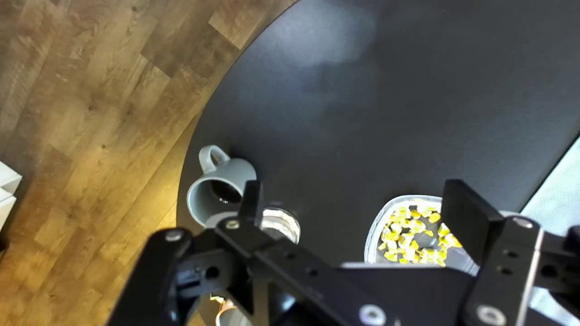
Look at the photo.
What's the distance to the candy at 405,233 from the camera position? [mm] 551mm
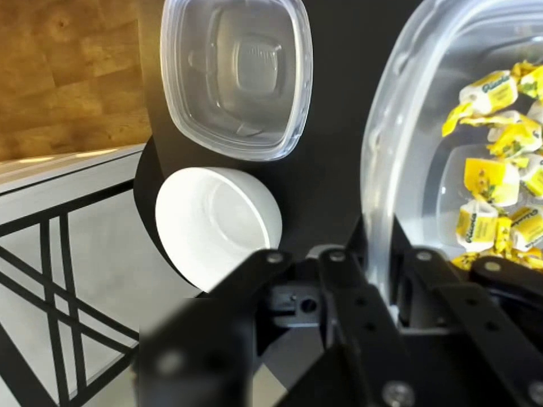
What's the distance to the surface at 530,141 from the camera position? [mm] 183mm
